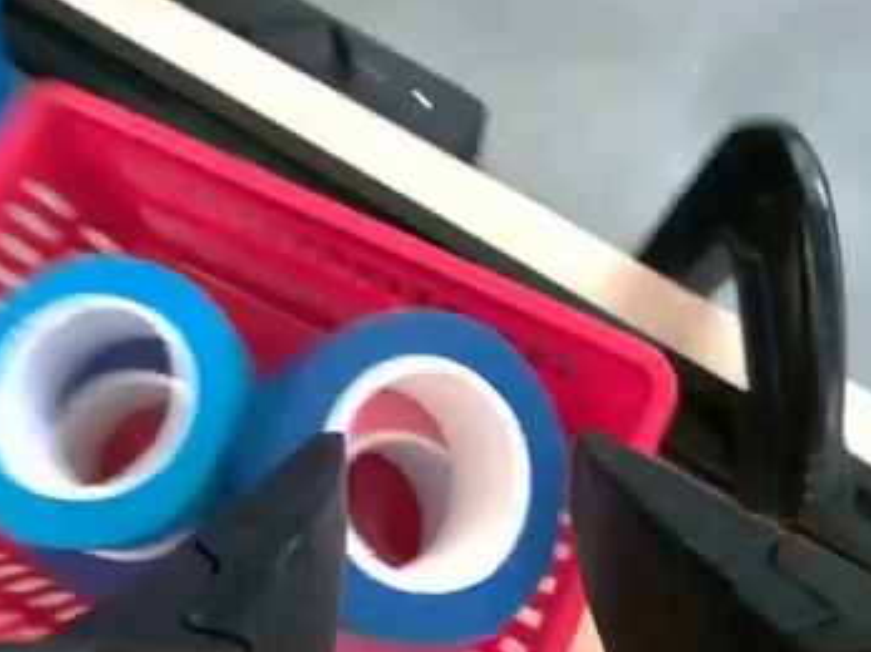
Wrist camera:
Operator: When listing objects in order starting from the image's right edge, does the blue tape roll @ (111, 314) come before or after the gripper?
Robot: after
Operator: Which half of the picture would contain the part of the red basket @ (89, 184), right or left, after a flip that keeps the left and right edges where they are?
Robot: left
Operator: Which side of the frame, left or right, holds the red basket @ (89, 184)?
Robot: left
